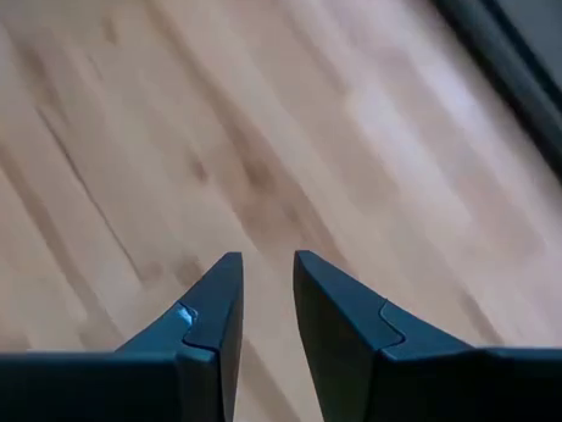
In this image, the depth of the surface at 128,107 is roughly 0.310 m.
Comparing the surface at 543,168 and the surface at 5,295, the smaller distance from the camera belongs to the surface at 5,295.
Of the surface at 298,376 and the surface at 335,99, the one in front from the camera's view is the surface at 298,376.
The surface at 495,133 sits 0.386 m from the camera.
The distance from the surface at 5,295 to the surface at 335,99 is 0.307 m.
The z-distance from the camera to the surface at 469,178 is 0.372 m.
The vector from the surface at 543,168 to the surface at 495,133 has a length of 0.055 m.
